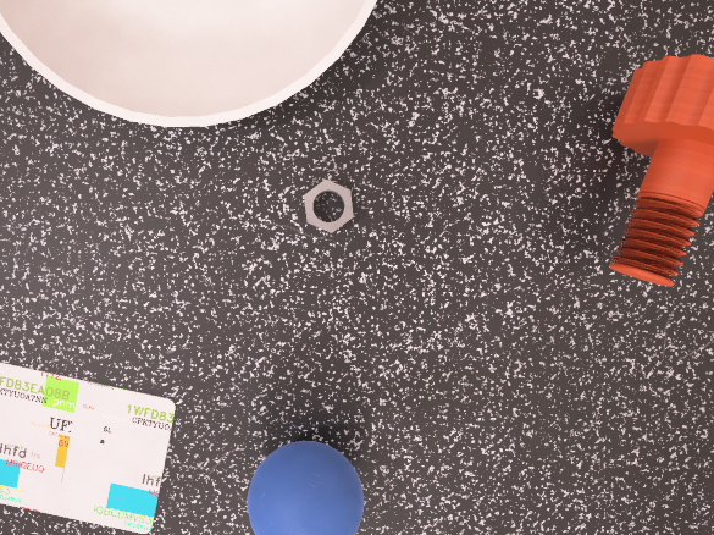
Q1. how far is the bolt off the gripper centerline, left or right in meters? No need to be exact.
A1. 0.11 right

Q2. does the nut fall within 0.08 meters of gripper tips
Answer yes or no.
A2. no

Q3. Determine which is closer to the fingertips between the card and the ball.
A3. ball

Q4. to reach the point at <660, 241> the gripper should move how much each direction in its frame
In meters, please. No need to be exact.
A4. 0.11 right, 0.06 up, 0.08 forward

